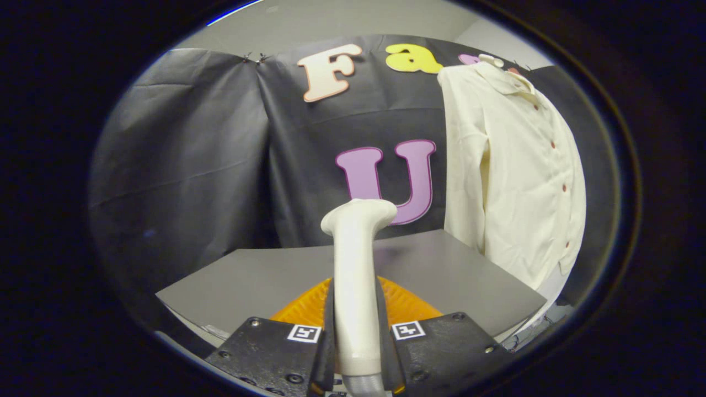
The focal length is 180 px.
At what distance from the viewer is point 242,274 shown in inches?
9.61

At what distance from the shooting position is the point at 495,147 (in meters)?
0.190

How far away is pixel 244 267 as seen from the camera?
277mm

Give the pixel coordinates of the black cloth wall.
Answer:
(193, 154)

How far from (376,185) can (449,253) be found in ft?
1.231

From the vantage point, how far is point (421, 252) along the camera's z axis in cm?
27.0

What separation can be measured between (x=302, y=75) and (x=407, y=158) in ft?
1.826

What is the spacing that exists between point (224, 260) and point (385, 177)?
0.526 meters

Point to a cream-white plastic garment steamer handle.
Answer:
[356,275]

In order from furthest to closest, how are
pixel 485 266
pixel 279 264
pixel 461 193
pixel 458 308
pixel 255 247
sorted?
pixel 255 247 > pixel 279 264 > pixel 461 193 > pixel 485 266 > pixel 458 308

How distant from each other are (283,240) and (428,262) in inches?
18.89

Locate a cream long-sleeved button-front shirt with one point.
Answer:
(513, 176)

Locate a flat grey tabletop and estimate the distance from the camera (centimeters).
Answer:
[265,275], 24.1 centimeters

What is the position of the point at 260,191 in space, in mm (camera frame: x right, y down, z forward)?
(-288, -48, 482)

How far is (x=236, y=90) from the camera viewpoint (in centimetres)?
40.5

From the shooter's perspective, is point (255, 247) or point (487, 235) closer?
point (487, 235)

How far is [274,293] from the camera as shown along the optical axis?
0.628ft

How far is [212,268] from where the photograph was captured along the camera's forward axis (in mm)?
259

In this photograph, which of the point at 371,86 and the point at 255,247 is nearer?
the point at 255,247

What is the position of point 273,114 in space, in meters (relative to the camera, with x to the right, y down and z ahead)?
(-0.300, -0.374, 0.517)

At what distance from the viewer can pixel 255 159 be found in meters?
0.460
